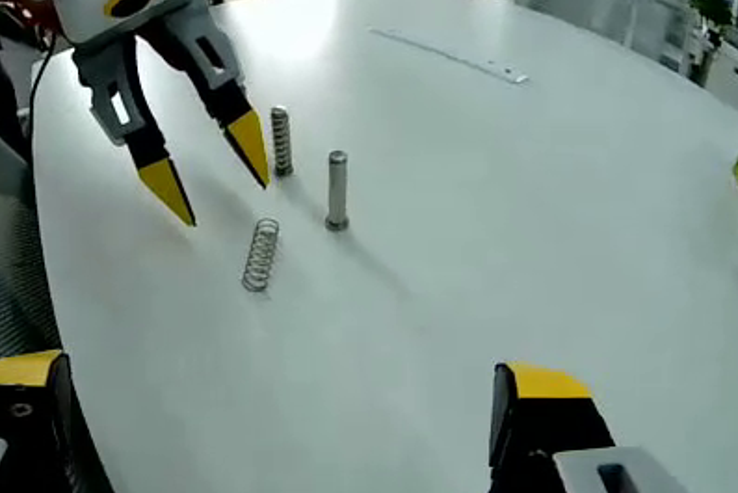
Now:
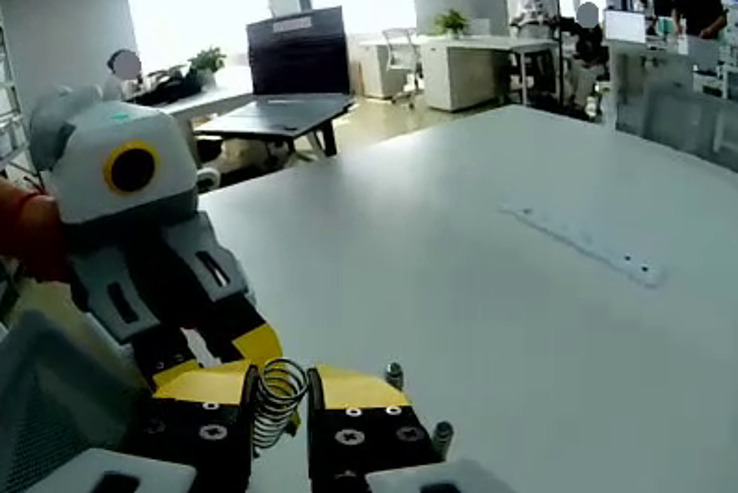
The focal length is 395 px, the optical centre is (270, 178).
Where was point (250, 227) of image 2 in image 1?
hidden
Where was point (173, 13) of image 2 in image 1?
out of view
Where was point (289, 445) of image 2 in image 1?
hidden
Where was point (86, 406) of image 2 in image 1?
out of view
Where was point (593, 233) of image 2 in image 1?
[459, 50]
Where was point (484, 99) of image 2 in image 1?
out of view
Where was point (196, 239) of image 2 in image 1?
moved
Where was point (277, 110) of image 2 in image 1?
out of view
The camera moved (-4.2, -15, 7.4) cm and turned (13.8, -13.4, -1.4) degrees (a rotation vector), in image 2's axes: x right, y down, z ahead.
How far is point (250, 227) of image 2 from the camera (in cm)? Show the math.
Match in image 1: hidden, so can't triangulate
Depth by eye ~ 67.4 cm
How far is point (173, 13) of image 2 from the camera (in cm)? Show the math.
Match in image 1: out of view, so can't triangulate
Depth by eye ~ 393.7 cm
